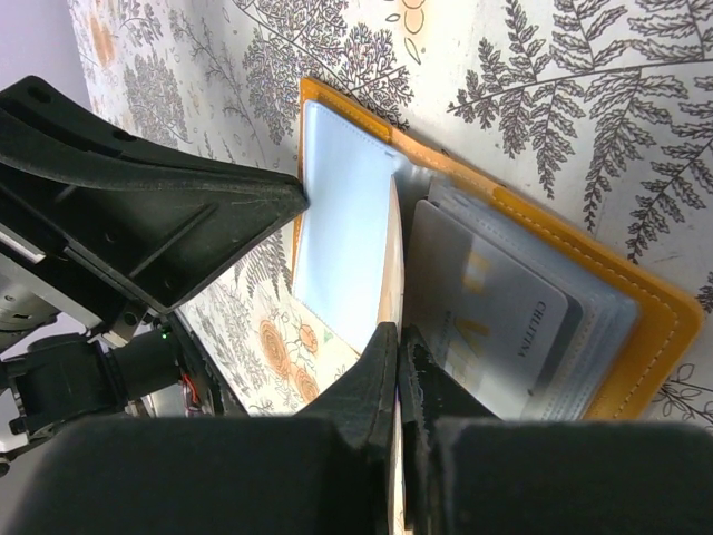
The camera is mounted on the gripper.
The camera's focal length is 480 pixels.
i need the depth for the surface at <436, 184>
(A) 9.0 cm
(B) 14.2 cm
B
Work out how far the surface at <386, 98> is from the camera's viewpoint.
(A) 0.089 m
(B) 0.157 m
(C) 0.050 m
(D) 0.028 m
B
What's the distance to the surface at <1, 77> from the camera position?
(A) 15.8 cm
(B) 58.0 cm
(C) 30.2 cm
B
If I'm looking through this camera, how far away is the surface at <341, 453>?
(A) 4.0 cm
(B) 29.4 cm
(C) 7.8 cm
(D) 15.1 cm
A
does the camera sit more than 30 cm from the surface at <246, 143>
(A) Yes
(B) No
B
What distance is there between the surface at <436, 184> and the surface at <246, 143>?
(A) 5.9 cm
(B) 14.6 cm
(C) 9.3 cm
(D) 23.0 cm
B
